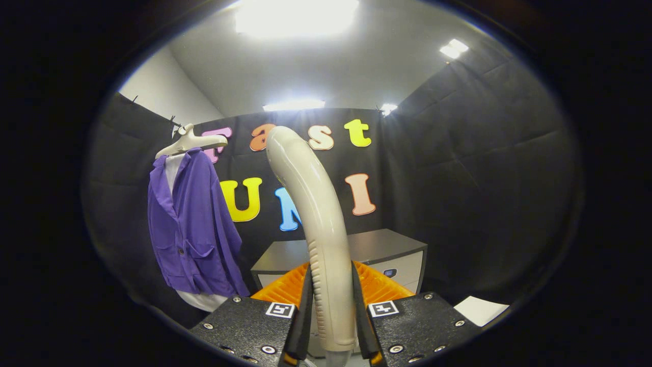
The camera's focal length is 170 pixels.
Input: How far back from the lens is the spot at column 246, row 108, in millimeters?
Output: 2613 mm
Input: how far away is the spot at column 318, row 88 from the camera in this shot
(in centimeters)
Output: 231.5 cm
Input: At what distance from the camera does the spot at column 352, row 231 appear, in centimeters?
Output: 99.7 cm
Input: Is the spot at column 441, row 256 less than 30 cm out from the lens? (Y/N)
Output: N
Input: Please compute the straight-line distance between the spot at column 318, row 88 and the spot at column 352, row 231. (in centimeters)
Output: 263.2 cm
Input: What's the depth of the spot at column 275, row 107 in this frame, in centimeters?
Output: 273.6 cm
